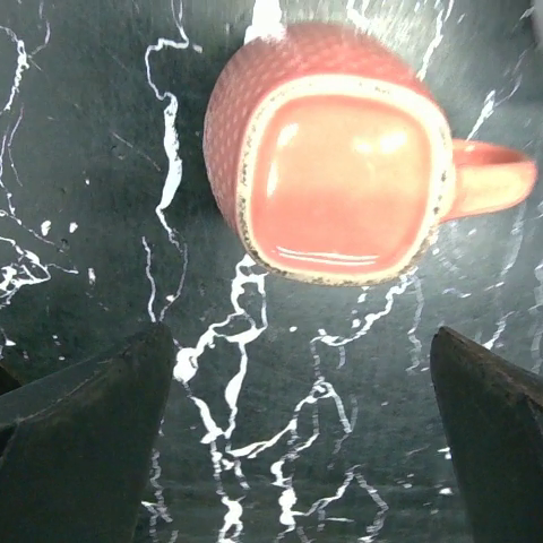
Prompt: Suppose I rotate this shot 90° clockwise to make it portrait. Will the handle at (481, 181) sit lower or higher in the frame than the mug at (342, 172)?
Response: lower

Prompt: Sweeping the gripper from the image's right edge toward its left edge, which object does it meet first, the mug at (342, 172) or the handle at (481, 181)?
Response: the handle

